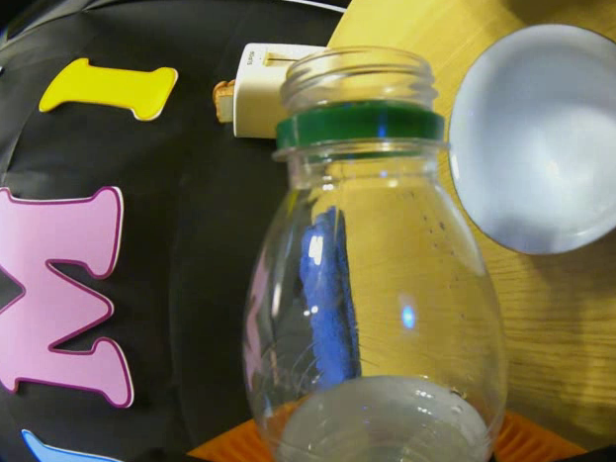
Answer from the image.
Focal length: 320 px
[request] What's the depth to the spot at pixel (404, 329)? Use inches. Tell me briefly.
[reply] Its depth is about 2.5 in.
[request] What's the z-distance of the bottle at (373, 289) from the camera? Use inches. Tell me briefly.
[reply] 2.6 in or so.
[request] So how far away from us is the spot at pixel (189, 83) in this picture? Use inches. Tell me briefly.
[reply] Somewhere near 22.6 in.
[request] Looking at this photo, what's the depth of the spot at pixel (262, 134)? Use inches. Tell me briefly.
[reply] Its depth is about 22.7 in.
[request] Let me know the depth of the spot at pixel (292, 338). Use inches. Tell me briefly.
[reply] That's 2.8 in.
